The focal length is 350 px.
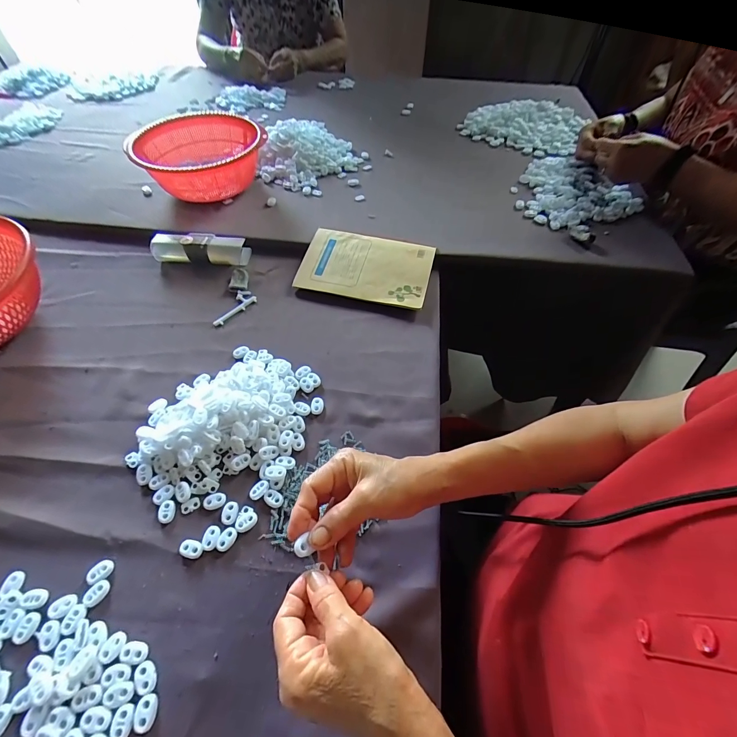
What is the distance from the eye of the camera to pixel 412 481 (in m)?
0.283

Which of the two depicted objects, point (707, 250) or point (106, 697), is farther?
point (707, 250)

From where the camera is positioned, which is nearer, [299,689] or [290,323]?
[299,689]

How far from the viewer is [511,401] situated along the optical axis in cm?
100.9

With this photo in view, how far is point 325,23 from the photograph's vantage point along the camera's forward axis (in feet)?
4.067

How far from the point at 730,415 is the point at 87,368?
0.666 metres

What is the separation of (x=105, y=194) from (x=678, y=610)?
1.013m

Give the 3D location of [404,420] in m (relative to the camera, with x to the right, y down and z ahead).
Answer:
(0.045, 0.065, 0.432)

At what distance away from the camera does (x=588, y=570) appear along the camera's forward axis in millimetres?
270

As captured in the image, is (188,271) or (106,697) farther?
(188,271)

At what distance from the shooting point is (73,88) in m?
1.072

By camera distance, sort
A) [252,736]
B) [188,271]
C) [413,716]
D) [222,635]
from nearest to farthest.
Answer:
[413,716] → [252,736] → [222,635] → [188,271]

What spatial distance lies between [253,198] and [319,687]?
76.9 centimetres

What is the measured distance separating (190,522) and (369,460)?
21.4 cm

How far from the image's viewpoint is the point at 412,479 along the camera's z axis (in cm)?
28.5

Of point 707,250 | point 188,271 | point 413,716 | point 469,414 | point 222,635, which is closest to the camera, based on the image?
point 413,716

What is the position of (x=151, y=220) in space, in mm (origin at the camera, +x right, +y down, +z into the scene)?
(-417, -285, 672)

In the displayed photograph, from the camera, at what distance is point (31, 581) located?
332 millimetres

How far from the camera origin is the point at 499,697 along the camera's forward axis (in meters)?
0.280

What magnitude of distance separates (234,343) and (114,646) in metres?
0.342

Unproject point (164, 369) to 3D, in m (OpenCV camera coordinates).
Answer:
(-0.278, 0.001, 0.475)

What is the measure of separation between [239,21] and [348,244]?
1299 millimetres

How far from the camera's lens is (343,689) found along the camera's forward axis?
7.85 inches
